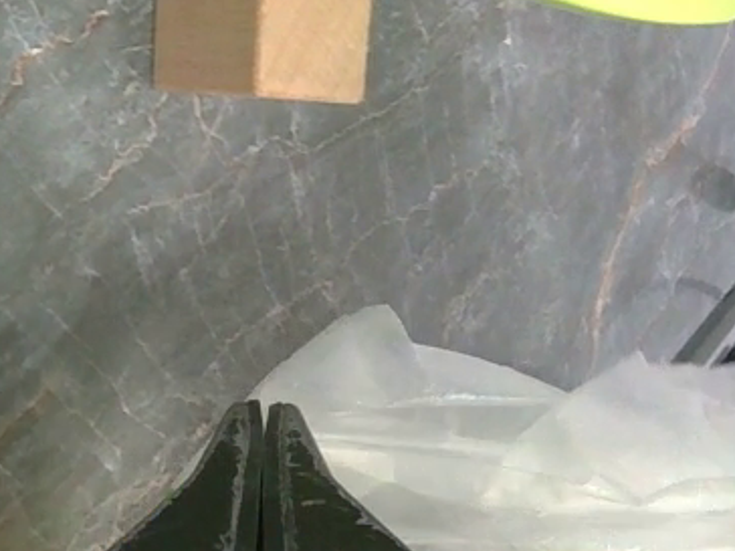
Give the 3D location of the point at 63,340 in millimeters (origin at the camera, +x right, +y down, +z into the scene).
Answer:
(-59, 13, 164)

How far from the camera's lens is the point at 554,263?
1.071 ft

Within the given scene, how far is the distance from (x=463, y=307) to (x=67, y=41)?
16.1 centimetres

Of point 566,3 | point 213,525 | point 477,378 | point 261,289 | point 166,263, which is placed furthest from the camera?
point 477,378

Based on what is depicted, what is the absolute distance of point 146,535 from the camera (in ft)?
0.287

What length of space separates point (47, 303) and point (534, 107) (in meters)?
0.184

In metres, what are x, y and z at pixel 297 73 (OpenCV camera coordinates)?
(-0.013, -0.037, 0.160)

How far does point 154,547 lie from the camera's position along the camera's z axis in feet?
0.274

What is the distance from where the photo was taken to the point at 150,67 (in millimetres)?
170

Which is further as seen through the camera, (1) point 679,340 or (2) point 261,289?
(1) point 679,340

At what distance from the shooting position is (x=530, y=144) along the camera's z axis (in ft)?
0.970

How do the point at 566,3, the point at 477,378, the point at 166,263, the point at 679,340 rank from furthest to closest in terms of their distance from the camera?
the point at 679,340 > the point at 477,378 > the point at 166,263 > the point at 566,3

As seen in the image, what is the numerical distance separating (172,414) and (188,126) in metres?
0.063

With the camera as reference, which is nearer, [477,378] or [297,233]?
[297,233]

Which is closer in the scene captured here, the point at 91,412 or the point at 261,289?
the point at 91,412

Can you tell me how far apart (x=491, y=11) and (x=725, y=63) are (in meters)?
0.211

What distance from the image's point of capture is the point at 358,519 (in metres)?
0.094

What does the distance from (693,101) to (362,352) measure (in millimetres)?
242

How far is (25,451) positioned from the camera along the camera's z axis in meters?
0.161

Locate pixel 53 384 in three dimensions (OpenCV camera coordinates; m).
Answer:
(-0.061, 0.021, 0.164)

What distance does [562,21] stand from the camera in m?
0.298

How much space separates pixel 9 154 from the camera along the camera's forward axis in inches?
5.84

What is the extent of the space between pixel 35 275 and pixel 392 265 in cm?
11.3
